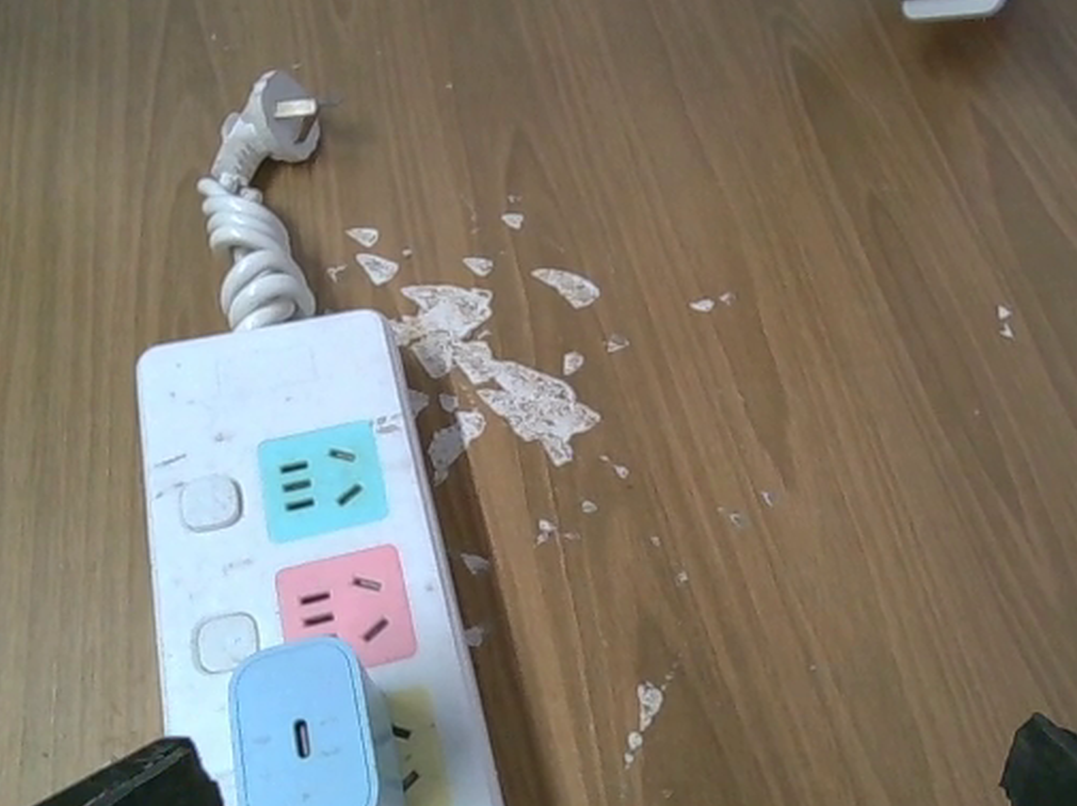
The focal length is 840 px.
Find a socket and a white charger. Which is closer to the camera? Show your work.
Socket: at (348, 598), depth ≈ 22.8 cm
White charger: at (316, 753), depth ≈ 17.1 cm
Depths: 17.1 < 22.8
Closer to the camera: white charger
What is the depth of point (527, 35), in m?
0.385
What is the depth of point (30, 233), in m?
0.310
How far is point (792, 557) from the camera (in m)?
0.280
